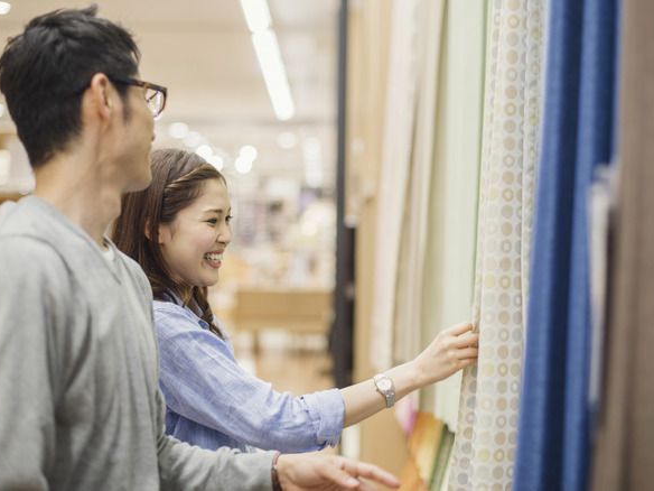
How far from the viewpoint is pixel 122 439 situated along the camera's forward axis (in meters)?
1.05

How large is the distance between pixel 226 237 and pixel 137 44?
19.3 inches

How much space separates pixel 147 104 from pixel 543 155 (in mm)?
666

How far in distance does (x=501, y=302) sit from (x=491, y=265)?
74 millimetres

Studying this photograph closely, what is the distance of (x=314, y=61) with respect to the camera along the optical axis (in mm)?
8853

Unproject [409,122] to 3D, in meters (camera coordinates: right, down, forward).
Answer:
(0.30, -0.45, 2.50)

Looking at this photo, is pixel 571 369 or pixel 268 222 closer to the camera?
pixel 571 369

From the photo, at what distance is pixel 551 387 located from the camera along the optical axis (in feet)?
3.65

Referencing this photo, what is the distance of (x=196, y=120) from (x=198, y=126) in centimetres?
27

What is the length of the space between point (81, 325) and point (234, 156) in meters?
16.0

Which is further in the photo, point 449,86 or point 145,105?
point 449,86

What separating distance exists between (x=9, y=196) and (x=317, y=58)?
6.31m

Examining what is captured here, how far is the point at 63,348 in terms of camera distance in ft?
3.23

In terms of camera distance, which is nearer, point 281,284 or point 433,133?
point 433,133

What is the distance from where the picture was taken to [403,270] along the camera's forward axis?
2.63 meters

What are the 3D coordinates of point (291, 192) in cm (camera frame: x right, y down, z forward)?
(-84, -127, 1653)

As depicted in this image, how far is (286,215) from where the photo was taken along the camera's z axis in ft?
51.4

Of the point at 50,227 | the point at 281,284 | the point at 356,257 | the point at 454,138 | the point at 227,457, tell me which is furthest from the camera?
the point at 281,284

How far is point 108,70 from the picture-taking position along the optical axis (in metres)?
1.09

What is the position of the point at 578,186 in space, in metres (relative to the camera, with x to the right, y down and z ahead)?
(0.38, -0.09, 1.04)

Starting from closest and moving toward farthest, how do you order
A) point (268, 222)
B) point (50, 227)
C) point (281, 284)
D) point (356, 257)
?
1. point (50, 227)
2. point (356, 257)
3. point (281, 284)
4. point (268, 222)

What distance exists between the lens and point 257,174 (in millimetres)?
19100

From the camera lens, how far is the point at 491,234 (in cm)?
133
